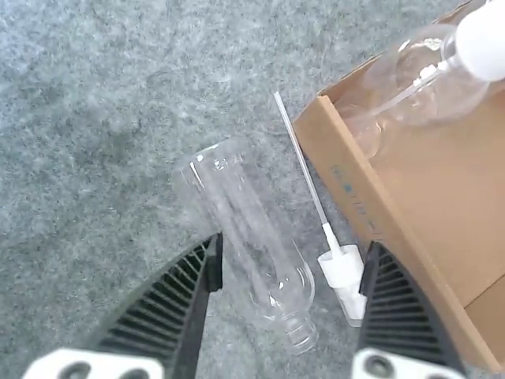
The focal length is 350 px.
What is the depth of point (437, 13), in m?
0.28
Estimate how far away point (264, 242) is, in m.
0.22
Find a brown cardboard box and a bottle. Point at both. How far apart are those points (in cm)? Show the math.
Brown cardboard box: at (430, 197), depth ≈ 26.8 cm
Bottle: at (216, 179), depth ≈ 22.6 cm
Difference in the image plane ≈ 15.6 cm
Depth difference = 26.8 − 22.6 = 4.2 cm
Distance = √(difference in the image plane² + depth difference²) = √(15.6² + 4.2²) = 16.2 cm
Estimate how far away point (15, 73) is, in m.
0.23
